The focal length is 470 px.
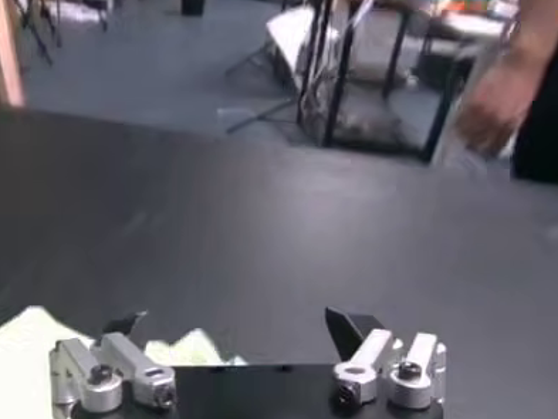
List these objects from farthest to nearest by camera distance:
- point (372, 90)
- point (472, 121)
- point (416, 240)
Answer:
1. point (372, 90)
2. point (472, 121)
3. point (416, 240)

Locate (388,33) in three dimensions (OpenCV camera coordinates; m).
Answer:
(0.925, -1.514, 4.174)

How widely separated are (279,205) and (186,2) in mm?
5114

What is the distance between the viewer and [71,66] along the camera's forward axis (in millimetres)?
3118

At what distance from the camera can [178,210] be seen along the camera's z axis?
0.41 meters

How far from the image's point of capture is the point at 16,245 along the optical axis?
338mm

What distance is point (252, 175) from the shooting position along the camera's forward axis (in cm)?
47.3

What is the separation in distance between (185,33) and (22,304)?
4.29 metres

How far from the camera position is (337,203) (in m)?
0.45

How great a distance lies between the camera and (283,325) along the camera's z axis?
0.31 metres

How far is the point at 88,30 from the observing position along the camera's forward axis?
12.796ft

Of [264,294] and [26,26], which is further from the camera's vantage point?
[26,26]

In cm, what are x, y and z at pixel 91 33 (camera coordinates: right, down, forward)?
(-162.1, -152.6, 386.9)

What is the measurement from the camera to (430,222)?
44.7 cm

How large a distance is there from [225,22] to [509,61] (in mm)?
4468

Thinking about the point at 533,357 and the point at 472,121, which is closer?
the point at 533,357

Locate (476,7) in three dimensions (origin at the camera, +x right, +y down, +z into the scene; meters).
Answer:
(0.585, -0.604, 1.484)

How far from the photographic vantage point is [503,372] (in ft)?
1.02

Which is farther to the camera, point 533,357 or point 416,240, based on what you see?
point 416,240

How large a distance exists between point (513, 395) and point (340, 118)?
2.52 m

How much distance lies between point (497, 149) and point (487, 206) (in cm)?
29.8

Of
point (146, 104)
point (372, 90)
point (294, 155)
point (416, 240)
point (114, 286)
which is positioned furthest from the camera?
point (372, 90)

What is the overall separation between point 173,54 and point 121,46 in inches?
18.35
